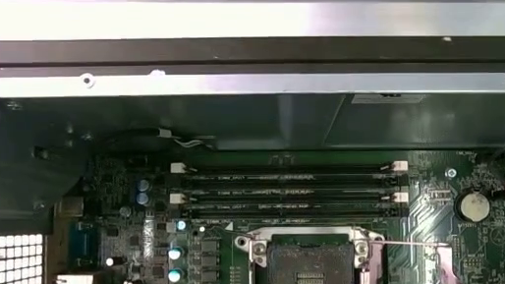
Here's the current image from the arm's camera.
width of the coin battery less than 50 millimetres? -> yes
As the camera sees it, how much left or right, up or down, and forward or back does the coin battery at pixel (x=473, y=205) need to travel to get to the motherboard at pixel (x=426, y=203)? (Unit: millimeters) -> left: 30 millimetres; up: 1 millimetre; forward: 6 millimetres
